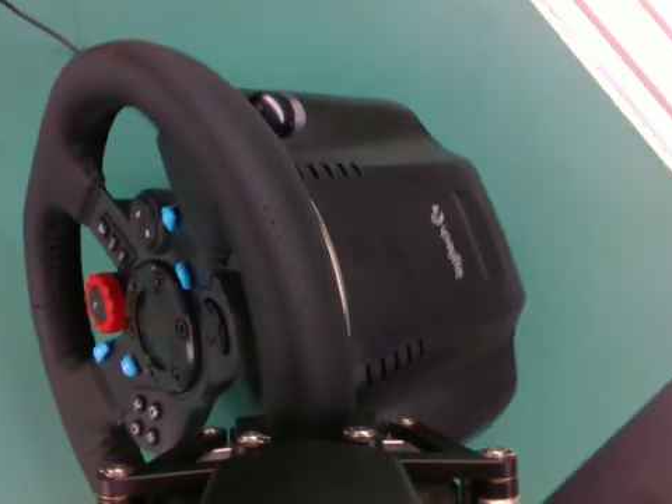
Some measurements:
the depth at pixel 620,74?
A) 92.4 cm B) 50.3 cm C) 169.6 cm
B
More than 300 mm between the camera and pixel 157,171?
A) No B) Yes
B
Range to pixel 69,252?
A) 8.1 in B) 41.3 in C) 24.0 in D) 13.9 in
D
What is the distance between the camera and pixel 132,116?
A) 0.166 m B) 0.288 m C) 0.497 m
C
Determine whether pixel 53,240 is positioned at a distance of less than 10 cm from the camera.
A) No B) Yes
A
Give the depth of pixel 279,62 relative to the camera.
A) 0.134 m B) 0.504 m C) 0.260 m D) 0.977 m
B
